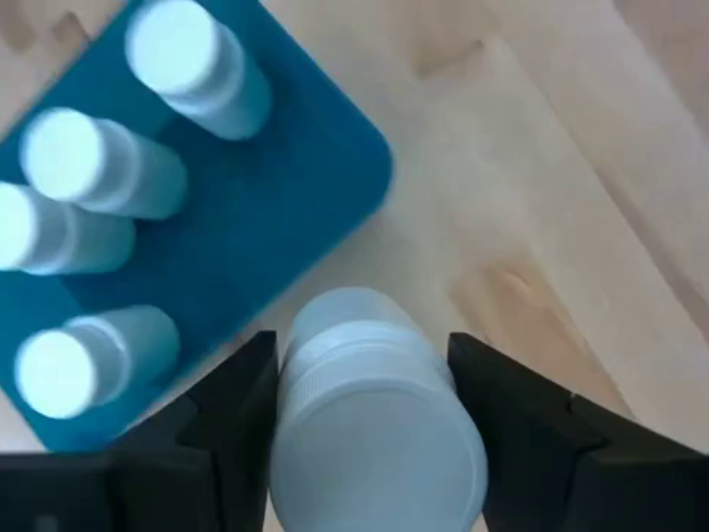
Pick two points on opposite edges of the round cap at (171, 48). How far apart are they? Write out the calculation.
Real span ≈ 3.2 cm
Edges: (126, 48), (220, 48)
Span in pixels = 220 - 126 = 94 px
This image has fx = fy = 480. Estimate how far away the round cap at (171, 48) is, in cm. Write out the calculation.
Distance = focal length · real span / span in pixels = 480 · 3.2 / 94 = 16.3 cm
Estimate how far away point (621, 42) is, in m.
0.198
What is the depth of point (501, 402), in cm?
7.9
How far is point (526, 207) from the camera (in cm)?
20.8
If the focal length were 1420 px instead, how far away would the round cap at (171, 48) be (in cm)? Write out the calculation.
Distance = focal length · real span / span in pixels = 1420 · 3.2 / 94 = 48.3 cm
